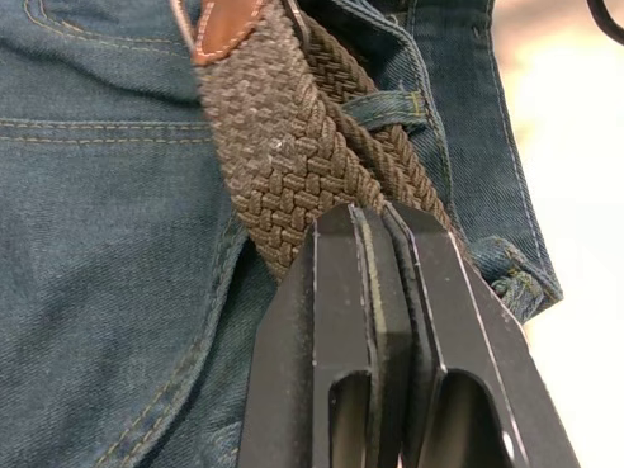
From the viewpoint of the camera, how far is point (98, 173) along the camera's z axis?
18.7cm

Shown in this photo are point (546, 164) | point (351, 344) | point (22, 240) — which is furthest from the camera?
point (546, 164)

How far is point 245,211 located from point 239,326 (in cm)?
6.9

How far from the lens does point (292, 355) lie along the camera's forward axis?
6.1 centimetres

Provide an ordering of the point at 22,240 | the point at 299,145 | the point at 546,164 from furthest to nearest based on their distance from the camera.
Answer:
the point at 546,164
the point at 22,240
the point at 299,145

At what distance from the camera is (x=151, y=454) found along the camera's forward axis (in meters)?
0.150

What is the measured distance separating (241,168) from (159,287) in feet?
0.265

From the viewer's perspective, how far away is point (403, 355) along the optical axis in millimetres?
63

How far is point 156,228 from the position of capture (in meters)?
0.180

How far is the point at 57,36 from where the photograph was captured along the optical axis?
0.204 metres

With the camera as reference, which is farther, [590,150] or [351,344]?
[590,150]

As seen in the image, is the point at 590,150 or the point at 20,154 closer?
the point at 20,154

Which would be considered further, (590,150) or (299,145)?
(590,150)

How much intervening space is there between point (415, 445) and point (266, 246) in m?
0.054

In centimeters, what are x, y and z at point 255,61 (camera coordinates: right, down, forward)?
(-1.3, -3.9, 11.2)

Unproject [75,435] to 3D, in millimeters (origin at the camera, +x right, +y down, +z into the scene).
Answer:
(-70, 59, 151)

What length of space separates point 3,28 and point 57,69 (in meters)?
0.027

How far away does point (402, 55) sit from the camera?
182mm

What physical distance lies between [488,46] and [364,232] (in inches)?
7.39

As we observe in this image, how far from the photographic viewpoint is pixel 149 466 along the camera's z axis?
0.498 ft

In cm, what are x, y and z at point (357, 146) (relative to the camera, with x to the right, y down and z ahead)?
(1.1, -2.1, 11.7)

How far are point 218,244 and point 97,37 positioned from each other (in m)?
0.107

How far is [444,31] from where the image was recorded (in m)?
0.229
